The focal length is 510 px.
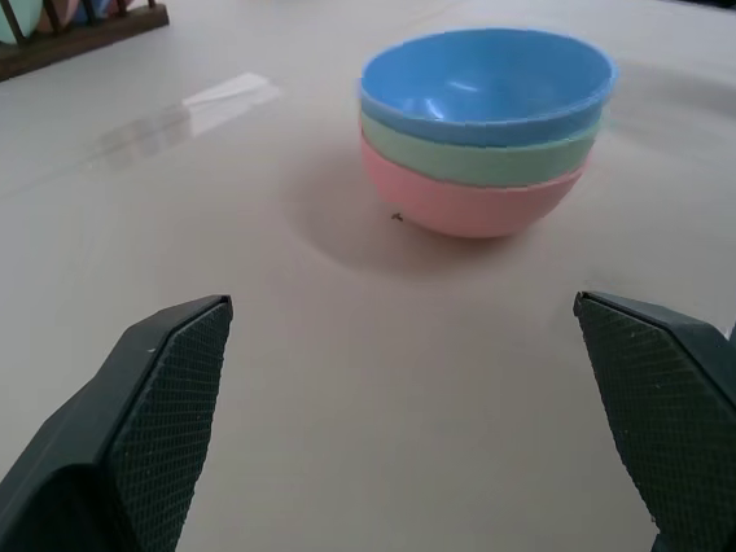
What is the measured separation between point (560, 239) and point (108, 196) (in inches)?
11.36

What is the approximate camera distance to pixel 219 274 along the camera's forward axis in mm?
278

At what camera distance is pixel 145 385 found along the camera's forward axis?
0.217ft

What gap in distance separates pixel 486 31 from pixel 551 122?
4.77 inches

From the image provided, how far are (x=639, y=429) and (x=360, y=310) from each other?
7.17 inches

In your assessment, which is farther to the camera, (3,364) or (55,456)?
(3,364)

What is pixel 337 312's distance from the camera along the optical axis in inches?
10.11

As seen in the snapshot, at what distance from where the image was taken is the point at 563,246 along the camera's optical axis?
0.959 feet

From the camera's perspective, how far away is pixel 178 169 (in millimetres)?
360

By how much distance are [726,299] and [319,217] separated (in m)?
0.23

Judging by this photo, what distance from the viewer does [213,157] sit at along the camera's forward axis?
0.37 meters

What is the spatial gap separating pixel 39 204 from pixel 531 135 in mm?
308

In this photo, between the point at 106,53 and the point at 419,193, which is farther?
the point at 106,53

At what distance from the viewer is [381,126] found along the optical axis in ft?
0.82

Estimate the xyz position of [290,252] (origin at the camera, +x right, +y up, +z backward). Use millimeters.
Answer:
(-44, 13, -291)

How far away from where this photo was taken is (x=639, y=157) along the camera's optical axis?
1.205 feet

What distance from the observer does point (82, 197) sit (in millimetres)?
336

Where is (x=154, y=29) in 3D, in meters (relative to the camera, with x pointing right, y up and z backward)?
(-0.245, 0.284, -0.577)

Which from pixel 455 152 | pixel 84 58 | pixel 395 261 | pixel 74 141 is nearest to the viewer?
pixel 455 152

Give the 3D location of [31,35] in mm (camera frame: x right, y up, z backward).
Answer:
(-335, 240, -496)

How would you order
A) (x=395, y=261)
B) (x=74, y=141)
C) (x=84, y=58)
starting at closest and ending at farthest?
(x=395, y=261) < (x=74, y=141) < (x=84, y=58)

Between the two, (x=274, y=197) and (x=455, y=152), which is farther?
(x=274, y=197)

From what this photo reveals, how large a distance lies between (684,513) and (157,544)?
0.07 meters
